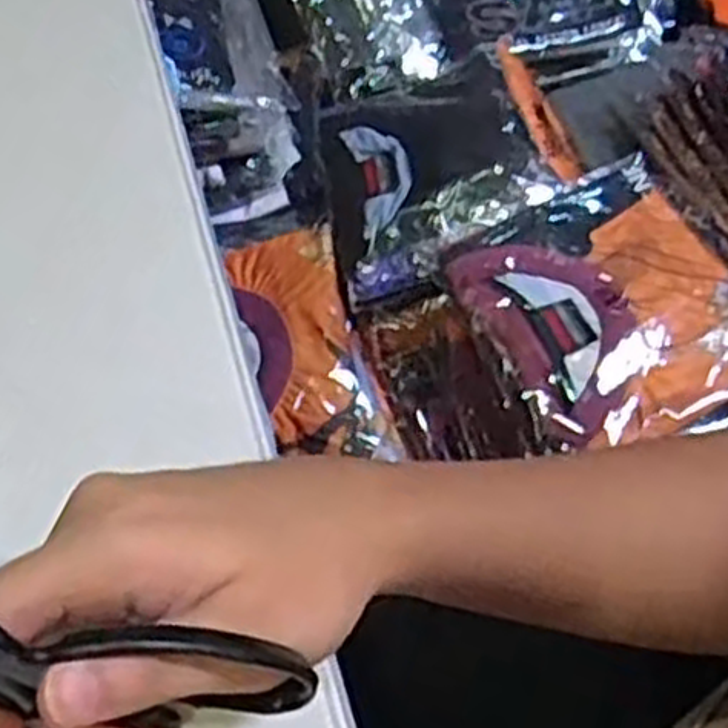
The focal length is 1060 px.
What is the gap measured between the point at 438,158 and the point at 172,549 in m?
0.566

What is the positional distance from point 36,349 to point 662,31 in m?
0.774

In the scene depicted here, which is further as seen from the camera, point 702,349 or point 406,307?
point 406,307

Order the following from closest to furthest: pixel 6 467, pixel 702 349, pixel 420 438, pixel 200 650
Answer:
pixel 200 650 → pixel 6 467 → pixel 702 349 → pixel 420 438

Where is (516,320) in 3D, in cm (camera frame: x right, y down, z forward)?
(10.7, -3.3, 74.2)

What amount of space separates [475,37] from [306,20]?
164mm

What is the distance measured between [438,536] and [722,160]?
590 mm

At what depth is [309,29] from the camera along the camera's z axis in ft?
3.201

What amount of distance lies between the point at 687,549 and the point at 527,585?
0.235 feet

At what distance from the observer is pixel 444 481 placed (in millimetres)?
388

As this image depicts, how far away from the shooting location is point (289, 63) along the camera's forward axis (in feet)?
3.152

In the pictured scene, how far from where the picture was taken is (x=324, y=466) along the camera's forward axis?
0.373 metres

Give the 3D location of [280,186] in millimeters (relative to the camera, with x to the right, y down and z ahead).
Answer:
(-68, -147, 857)

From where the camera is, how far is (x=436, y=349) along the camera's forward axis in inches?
32.70

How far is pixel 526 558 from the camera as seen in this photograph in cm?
39.5

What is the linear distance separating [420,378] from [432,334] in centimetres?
4.1

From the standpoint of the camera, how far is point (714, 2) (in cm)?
112.6

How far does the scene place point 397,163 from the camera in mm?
830

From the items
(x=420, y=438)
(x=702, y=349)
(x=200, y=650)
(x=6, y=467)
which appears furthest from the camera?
(x=420, y=438)

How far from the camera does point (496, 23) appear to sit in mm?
945

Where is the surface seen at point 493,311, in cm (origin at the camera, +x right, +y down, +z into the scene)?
(9.2, -3.9, 74.9)
